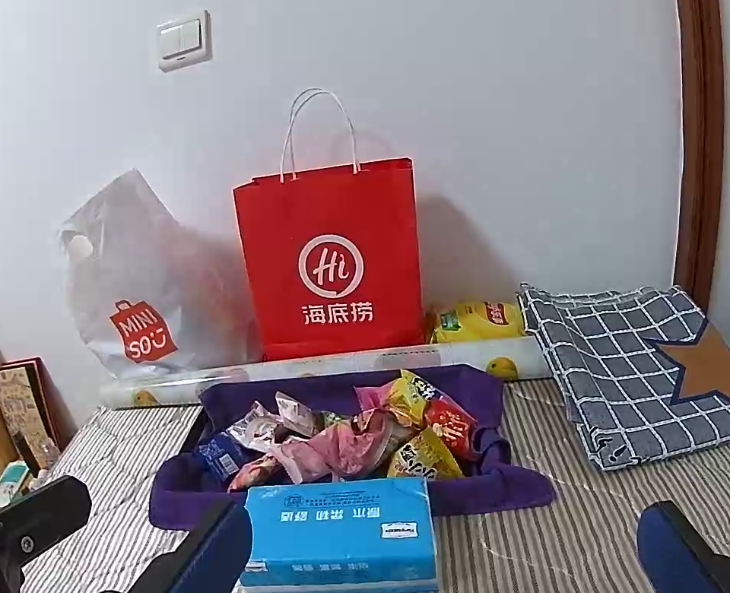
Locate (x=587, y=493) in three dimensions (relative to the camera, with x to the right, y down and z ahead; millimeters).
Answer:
(208, 183, 377)

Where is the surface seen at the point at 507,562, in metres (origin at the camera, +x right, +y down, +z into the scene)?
(0.111, 0.215, 0.322)

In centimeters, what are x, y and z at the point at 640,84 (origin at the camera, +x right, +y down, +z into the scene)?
(41.2, -35.9, 59.6)

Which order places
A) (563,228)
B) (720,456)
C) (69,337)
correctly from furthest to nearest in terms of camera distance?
(69,337) > (563,228) > (720,456)

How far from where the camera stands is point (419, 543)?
11.65 inches

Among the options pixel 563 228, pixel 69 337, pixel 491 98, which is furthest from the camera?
pixel 69 337

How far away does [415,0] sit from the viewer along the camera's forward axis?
59.1cm

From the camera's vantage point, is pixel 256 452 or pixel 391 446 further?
pixel 256 452

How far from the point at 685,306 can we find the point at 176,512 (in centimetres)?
69.5

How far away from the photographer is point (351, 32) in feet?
2.017

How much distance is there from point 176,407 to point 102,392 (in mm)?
130

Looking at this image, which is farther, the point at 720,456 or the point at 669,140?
the point at 669,140

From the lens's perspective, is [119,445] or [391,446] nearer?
[391,446]

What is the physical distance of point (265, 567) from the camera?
11.65 inches

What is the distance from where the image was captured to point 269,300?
2.061 ft

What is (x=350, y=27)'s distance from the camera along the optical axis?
0.612 m

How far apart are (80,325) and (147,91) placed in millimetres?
375

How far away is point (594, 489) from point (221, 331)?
1.682ft

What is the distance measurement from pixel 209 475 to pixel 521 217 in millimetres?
565

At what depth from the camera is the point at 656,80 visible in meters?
0.590

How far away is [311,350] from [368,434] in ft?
0.873

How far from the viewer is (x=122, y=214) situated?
1.751 feet

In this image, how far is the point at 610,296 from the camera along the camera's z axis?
0.626m
